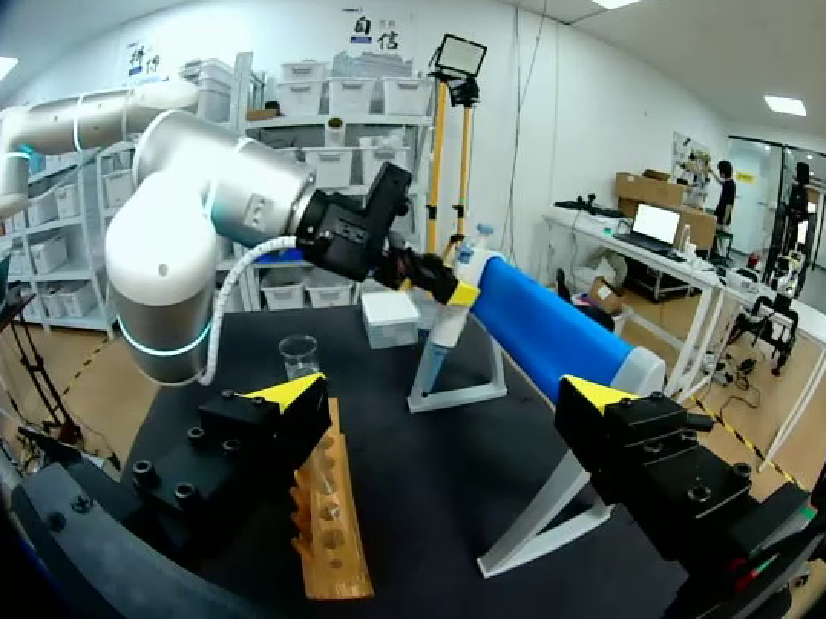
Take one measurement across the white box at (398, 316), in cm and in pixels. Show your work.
Physical size ≈ 11.3 cm
Opposite edges: (363, 322), (419, 314)
Size in the image = sqrt((419 - 363)^2 + (322 - 314)^2) = 57 px
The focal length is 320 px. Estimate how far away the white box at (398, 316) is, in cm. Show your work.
Distance from the camera = focal length * physical size / size in the image = 320 * 11.3 / 57 = 63.4 cm
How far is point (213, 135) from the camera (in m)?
0.22
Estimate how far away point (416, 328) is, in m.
0.65
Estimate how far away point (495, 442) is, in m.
0.41
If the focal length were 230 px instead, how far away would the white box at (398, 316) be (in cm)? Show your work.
Distance from the camera = focal length * physical size / size in the image = 230 * 11.3 / 57 = 45.6 cm
